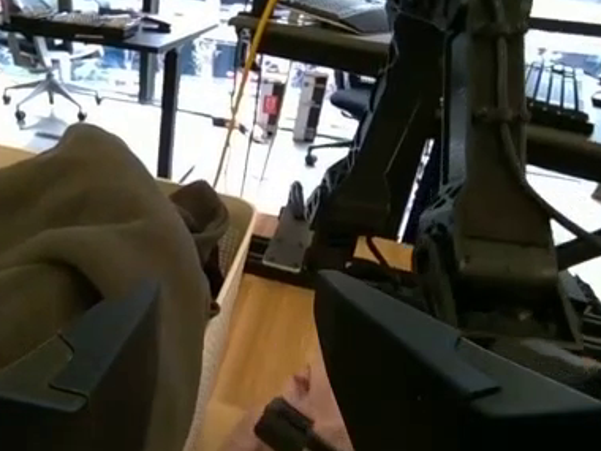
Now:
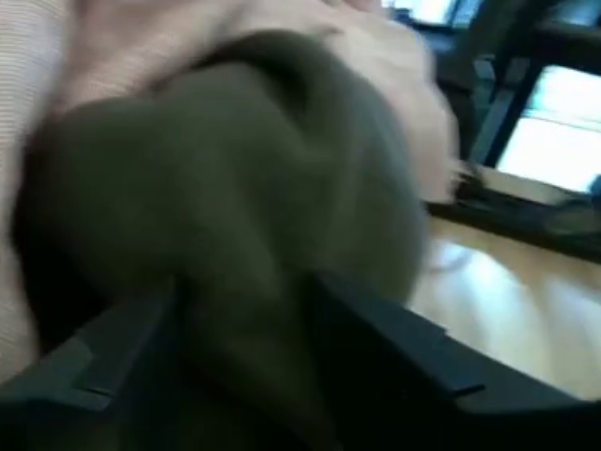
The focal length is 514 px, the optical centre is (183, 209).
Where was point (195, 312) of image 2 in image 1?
moved
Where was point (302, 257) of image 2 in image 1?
moved
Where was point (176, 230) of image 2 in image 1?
moved
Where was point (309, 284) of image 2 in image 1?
on the gripper
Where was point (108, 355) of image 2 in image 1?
on the gripper
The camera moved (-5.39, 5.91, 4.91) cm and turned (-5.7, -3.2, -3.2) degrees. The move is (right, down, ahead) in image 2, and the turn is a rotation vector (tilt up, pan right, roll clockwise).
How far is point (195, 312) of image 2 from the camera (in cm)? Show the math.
Match in image 1: it moved, so can't triangulate
Depth ≈ 9.9 cm
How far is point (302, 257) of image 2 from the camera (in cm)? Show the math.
Match in image 1: it moved, so can't triangulate
Depth ≈ 10.8 cm
